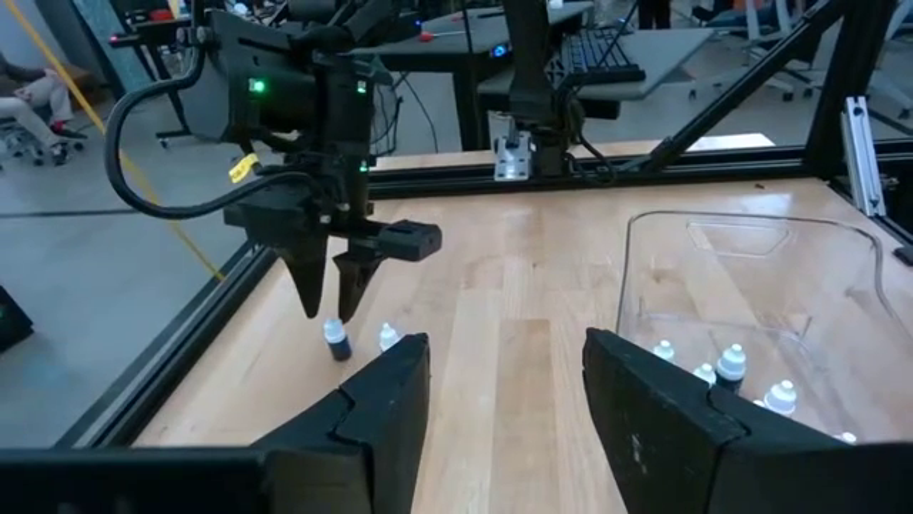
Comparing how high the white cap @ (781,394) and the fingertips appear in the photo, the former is lower.
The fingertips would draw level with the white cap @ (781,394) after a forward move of 159 mm.
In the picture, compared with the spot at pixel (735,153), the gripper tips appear lower.
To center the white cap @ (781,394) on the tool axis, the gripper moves 202 mm to the right and 130 mm down.
